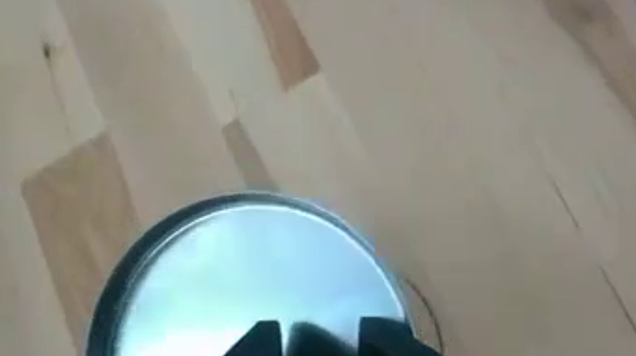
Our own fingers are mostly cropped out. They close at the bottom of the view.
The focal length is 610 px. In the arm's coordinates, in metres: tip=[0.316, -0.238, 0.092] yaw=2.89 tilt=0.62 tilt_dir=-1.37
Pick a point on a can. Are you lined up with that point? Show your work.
Can: at (209, 301)
Going straight down, the gripper lands at: (317, 346)
Error right in the picture ≈ -0.022 m
Error up in the picture ≈ 0.009 m
Picture right, in the arm's axes = (cos(yaw), sin(yaw)) = (cos(2.89), sin(2.89)) = (-0.969, 0.249)
Picture up, in the arm's axes = (-sin(yaw), cos(yaw)) = (-0.249, -0.969)
Move = error right × picture right + error up × picture up = -0.022 × (-0.969, 0.249) + 0.009 × (-0.249, -0.969) = (0.019, -0.014) m
Target = tip + move = (0.316, -0.238) + (0.019, -0.014) = (0.335, -0.252) m
Distance to move = √(0.019² + (-0.014)²) = 0.024 m
Lined up (within 0.02 m)? 0.024 ≥ 0.02, so no
